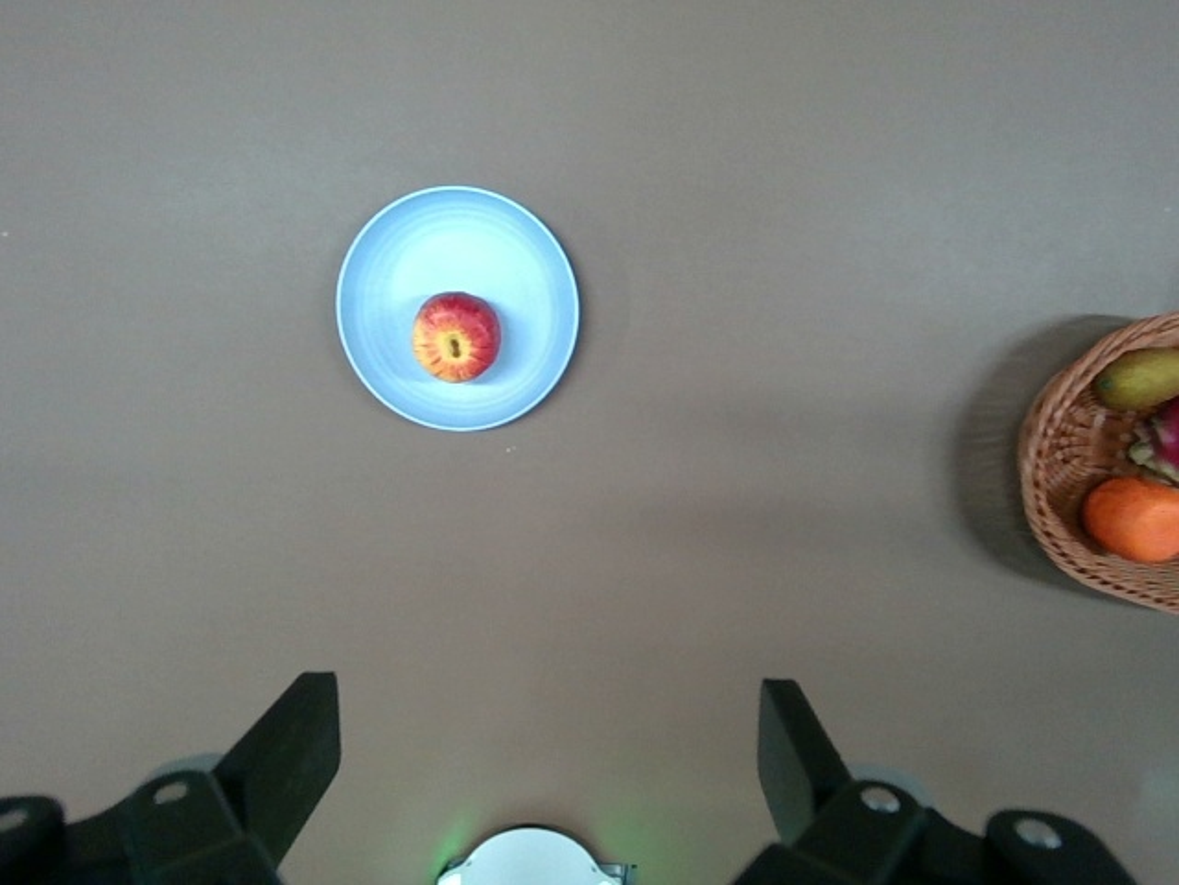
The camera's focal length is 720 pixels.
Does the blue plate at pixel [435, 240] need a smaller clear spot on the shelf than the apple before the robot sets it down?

No.

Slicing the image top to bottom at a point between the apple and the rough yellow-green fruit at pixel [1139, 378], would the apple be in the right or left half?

Left.

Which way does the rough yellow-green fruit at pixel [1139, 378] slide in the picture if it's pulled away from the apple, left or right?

Right.

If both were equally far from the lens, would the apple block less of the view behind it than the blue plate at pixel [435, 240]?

Yes.

